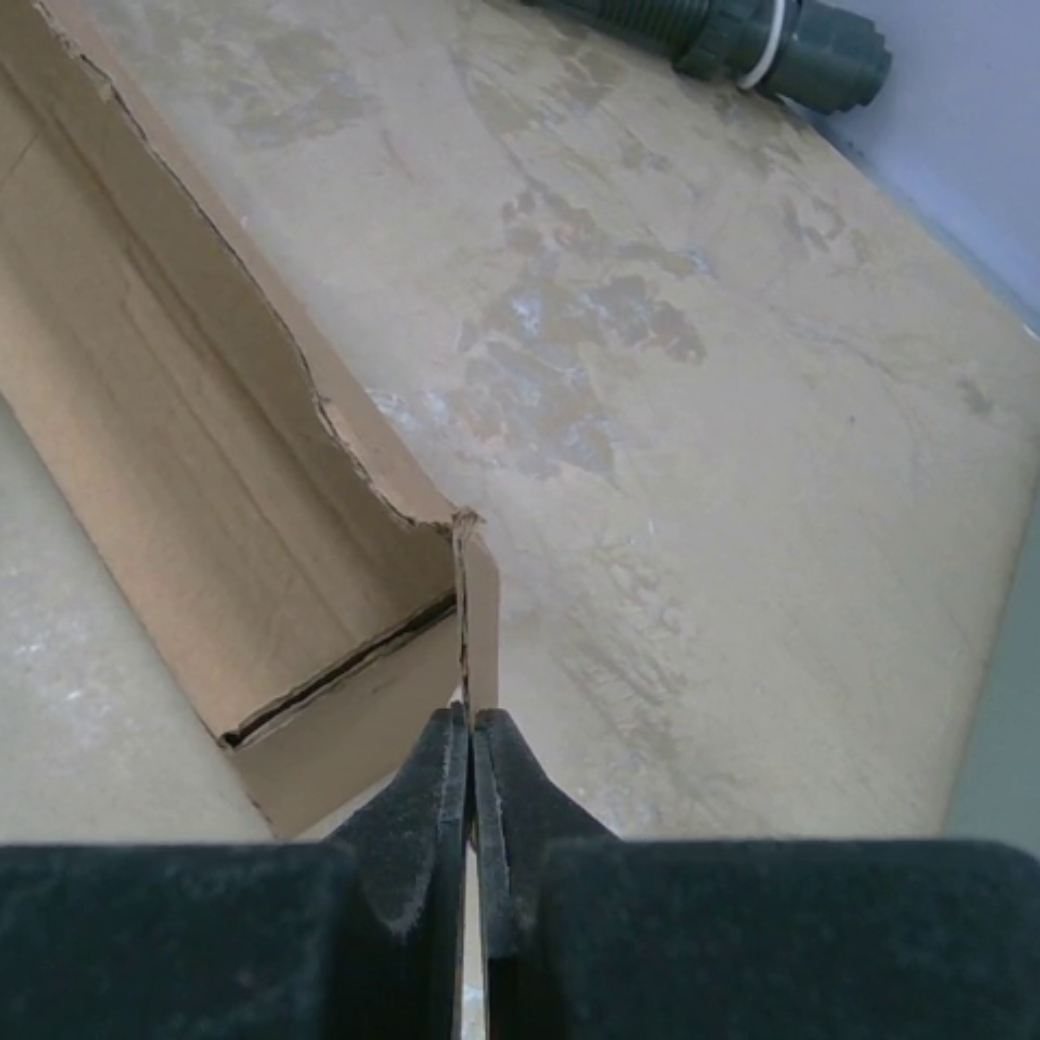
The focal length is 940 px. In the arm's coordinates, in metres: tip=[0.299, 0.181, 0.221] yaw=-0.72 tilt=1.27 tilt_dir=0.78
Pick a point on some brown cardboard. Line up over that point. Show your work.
Brown cardboard: pixel (293, 553)
Going straight down, the gripper lands at: (364, 857)
Offset right in the picture ≈ -0.030 m
Offset up in the picture ≈ 0.033 m
Picture right, in the arm's axes = (cos(yaw), sin(yaw)) = (cos(-0.72), sin(-0.72)) = (0.752, -0.659)
Picture up, in the arm's axes = (-sin(yaw), cos(yaw)) = (0.659, 0.752)
Move = offset right × picture right + offset up × picture up = -0.030 × (0.752, -0.659) + 0.033 × (0.659, 0.752) = (-0.001, 0.045) m
Target = tip + move = (0.299, 0.181) + (-0.001, 0.045) = (0.298, 0.226) m
Distance to move = √((-0.001)² + 0.045²) = 0.045 m
Lined up before moving (within 0.02 m)? 0.045 ≥ 0.02, so no
